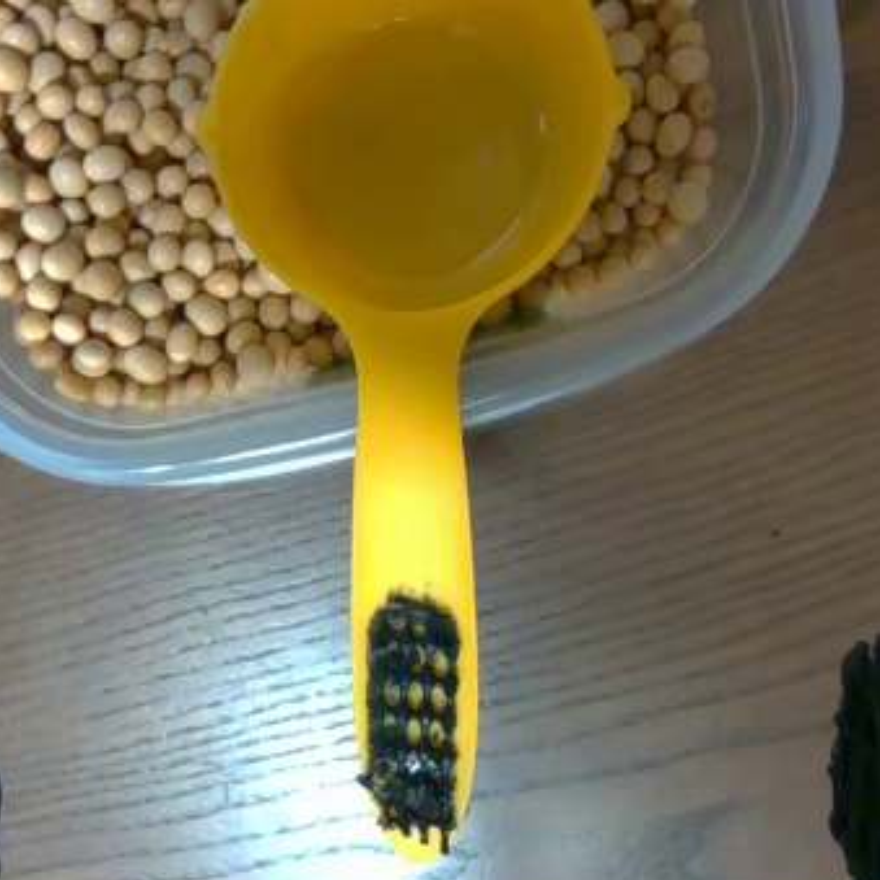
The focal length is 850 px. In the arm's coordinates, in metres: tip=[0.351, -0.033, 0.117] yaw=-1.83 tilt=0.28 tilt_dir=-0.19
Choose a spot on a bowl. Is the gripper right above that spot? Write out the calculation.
Bowl: pixel (266, 437)
Going straight down, the gripper lands at: (392, 627)
Offset right in the image ≈ -0.023 m
Offset up in the image ≈ 0.031 m
Image right, in the arm's axes = (cos(yaw), sin(yaw)) = (cos(-1.83), sin(-1.83)) = (-0.256, -0.967)
Image up, in the arm's axes = (-sin(yaw), cos(yaw)) = (0.967, -0.256)
Move = offset right × image right + offset up × image up = -0.023 × (-0.256, -0.967) + 0.031 × (0.967, -0.256) = (0.036, 0.014) m
Target = tip + move = (0.351, -0.033) + (0.036, 0.014) = (0.387, -0.019) m
Distance to move = √(0.036² + 0.014²) = 0.039 m
Lined up (within 0.02 m)? 0.039 ≥ 0.02, so no
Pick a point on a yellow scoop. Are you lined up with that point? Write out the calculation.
Yellow scoop: pixel (414, 118)
Going straight down, the gripper lands at: (392, 627)
Offset right in the image ≈ 0.003 m
Offset up in the image ≈ 0.087 m
Image right, in the arm's axes = (cos(yaw), sin(yaw)) = (cos(-1.83), sin(-1.83)) = (-0.256, -0.967)
Image up, in the arm's axes = (-sin(yaw), cos(yaw)) = (0.967, -0.256)
Move = offset right × image right + offset up × image up = 0.003 × (-0.256, -0.967) + 0.087 × (0.967, -0.256) = (0.083, -0.025) m
Target = tip + move = (0.351, -0.033) + (0.083, -0.025) = (0.434, -0.058) m
Distance to move = √(0.083² + (-0.025)²) = 0.087 m
Lined up (within 0.02 m)? 0.087 ≥ 0.02, so no
